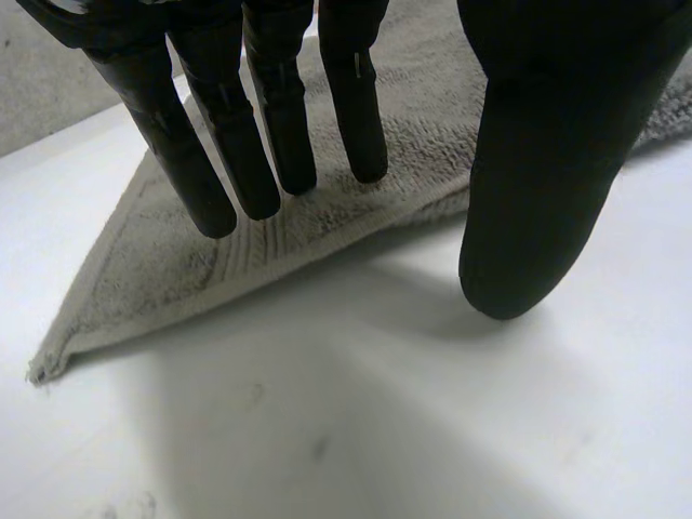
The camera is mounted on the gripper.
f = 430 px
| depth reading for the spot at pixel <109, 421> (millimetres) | 238 |
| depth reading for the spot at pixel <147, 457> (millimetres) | 222 |
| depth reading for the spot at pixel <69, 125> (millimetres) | 528 |
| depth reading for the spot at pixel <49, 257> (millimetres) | 340 |
